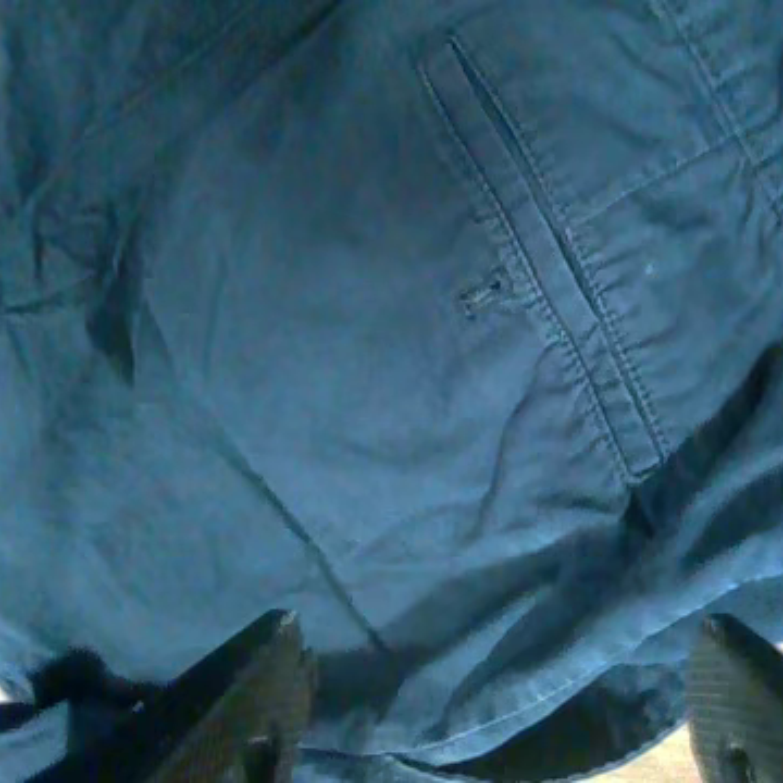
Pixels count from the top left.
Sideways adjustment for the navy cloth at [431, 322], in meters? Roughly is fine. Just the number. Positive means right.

-0.02

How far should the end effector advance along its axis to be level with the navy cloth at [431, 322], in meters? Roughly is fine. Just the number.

0.14

